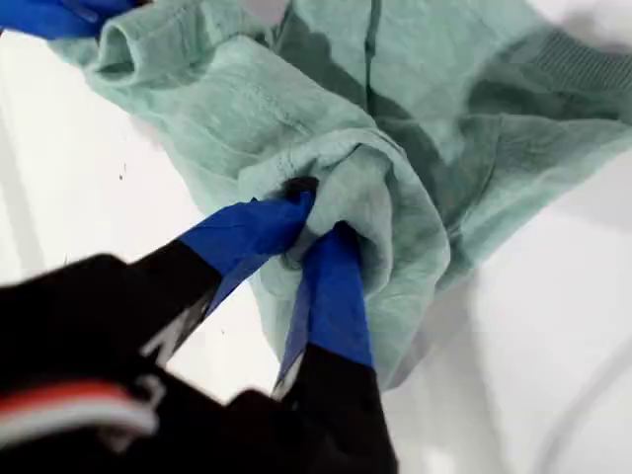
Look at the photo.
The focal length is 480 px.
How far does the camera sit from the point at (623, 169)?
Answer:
It's about 6.9 inches away.
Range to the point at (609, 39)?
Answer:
Looks like 6.9 inches.
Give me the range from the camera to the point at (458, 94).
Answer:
I'd estimate 7.2 inches.
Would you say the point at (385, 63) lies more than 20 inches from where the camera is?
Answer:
No
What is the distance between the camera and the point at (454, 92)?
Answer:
The point at (454, 92) sits about 7.2 inches away.
